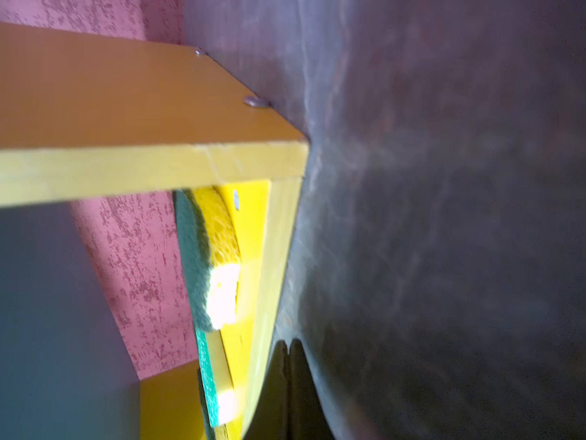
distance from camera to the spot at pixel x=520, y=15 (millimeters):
31
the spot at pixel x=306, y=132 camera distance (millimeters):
79
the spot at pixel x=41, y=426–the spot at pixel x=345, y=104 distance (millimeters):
252
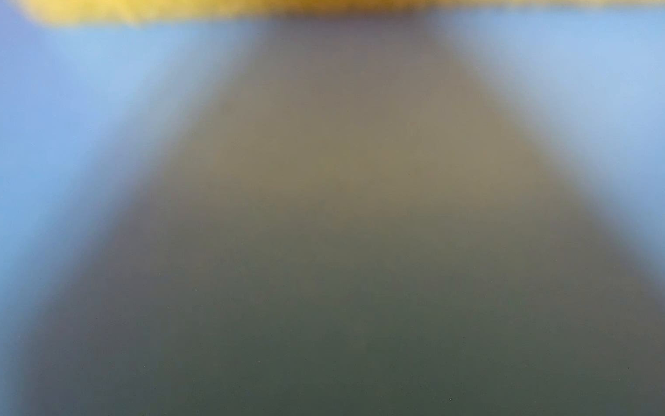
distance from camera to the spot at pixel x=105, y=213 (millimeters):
50
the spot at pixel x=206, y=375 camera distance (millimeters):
43
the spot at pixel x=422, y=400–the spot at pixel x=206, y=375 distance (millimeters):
30
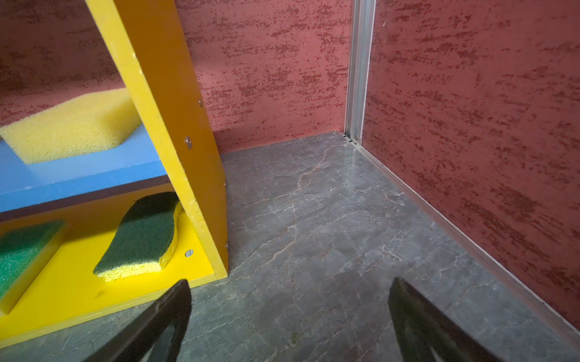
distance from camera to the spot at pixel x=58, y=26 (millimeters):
323
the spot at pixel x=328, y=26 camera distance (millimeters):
416
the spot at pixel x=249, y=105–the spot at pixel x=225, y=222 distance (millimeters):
267
